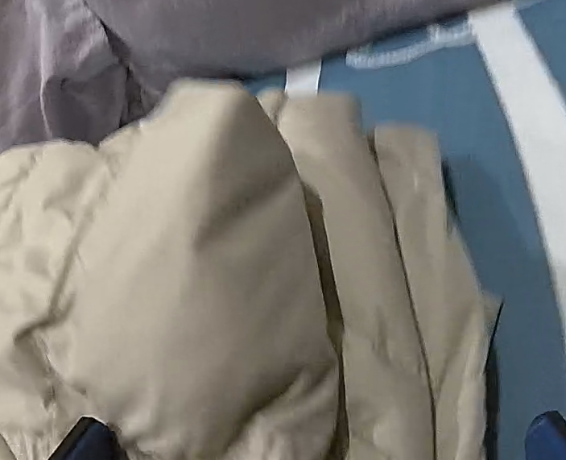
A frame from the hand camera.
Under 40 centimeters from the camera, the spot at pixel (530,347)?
Yes.

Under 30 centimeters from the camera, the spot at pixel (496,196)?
Yes.

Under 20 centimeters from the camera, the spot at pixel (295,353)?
Yes.

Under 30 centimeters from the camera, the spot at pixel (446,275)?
Yes.

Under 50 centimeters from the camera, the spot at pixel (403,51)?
Yes.

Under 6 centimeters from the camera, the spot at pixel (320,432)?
No.

